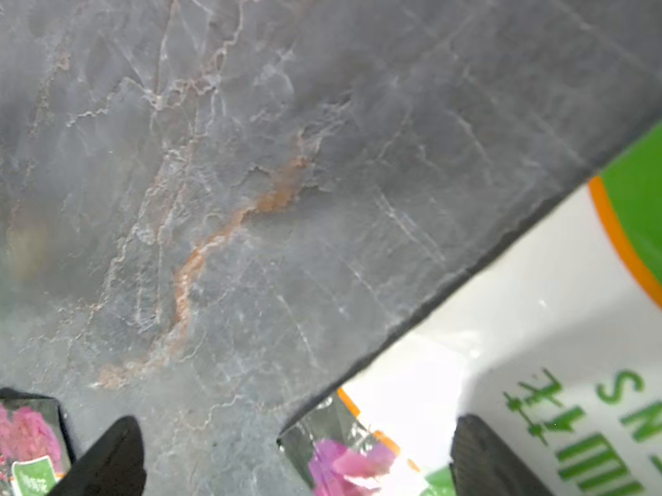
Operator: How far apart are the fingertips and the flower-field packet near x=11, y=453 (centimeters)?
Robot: 28.6 cm
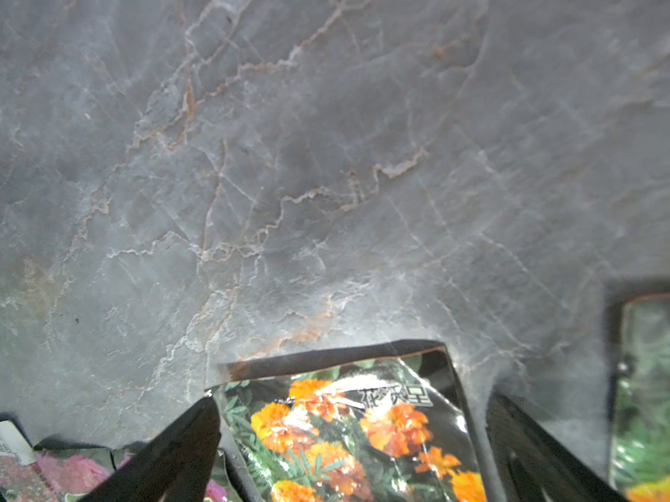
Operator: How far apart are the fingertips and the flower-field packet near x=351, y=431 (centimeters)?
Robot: 3.0 cm
